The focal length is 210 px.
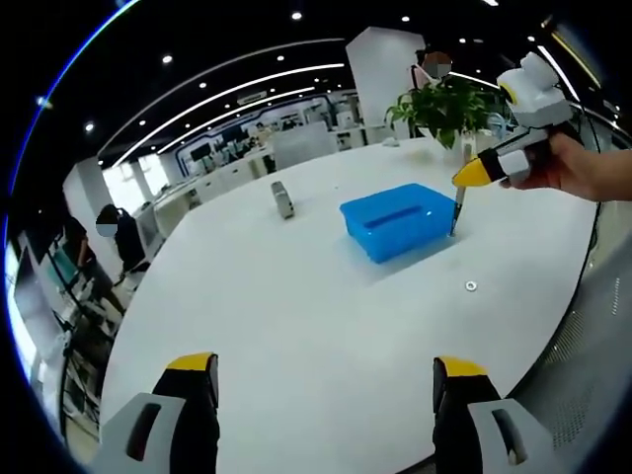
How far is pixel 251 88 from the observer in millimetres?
3415

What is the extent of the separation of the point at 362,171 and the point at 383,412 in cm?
67.6

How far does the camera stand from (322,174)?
739 millimetres

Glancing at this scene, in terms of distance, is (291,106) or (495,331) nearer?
(495,331)

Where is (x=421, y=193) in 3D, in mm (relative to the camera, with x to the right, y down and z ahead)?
(180, -120, 365)

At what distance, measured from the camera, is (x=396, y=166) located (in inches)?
25.38

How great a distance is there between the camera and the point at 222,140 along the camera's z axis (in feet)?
13.357

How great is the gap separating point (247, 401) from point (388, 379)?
0.495 ft

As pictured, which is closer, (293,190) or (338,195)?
(338,195)

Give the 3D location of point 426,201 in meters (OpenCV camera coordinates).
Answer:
(0.189, -0.102, 0.363)

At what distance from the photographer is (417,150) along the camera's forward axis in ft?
2.591

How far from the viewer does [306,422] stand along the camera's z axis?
15.1 centimetres

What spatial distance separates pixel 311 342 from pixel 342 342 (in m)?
0.036

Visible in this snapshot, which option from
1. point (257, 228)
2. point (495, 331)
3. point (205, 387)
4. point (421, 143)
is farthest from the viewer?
point (421, 143)

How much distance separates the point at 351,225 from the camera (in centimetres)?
32.6

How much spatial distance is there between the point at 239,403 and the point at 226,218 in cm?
59.6

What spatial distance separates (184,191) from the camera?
88.75 inches
